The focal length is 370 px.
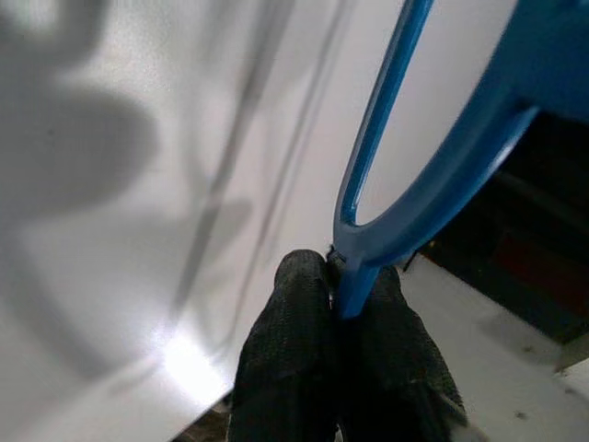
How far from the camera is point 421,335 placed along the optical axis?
7.4cm

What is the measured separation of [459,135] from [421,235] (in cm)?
1.6

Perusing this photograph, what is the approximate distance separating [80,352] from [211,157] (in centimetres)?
7.0

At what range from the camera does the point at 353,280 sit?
0.07m

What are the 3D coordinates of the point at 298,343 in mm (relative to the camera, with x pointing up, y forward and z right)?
(-20, 60, 1)

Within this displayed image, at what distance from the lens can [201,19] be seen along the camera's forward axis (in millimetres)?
87

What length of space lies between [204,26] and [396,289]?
0.08 metres

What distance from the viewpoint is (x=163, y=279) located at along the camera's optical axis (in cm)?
12.6

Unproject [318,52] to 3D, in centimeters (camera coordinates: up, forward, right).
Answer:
(5.6, 12.7, 0.9)

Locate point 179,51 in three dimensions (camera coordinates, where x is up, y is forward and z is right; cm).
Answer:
(3.8, 8.6, -2.6)

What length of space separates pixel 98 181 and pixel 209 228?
0.05m

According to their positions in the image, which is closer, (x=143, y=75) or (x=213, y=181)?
(x=143, y=75)

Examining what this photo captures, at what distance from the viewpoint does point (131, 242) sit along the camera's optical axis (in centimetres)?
10.6

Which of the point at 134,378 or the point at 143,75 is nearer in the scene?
the point at 143,75

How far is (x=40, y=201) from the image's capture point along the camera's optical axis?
79 mm

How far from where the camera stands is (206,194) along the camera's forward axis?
0.12m

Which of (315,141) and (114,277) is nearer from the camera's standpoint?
(114,277)

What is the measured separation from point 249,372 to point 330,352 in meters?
0.01

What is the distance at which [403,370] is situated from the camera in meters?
0.06

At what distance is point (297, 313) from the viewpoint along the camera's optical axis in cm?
6.5

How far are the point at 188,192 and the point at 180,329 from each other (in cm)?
6.8
